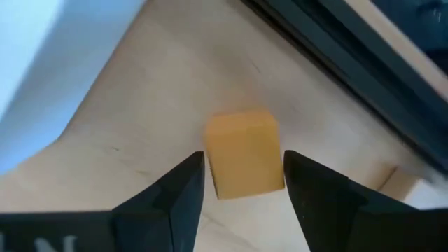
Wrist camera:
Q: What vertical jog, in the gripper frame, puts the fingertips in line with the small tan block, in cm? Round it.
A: up 1
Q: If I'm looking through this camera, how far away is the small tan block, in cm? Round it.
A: 10
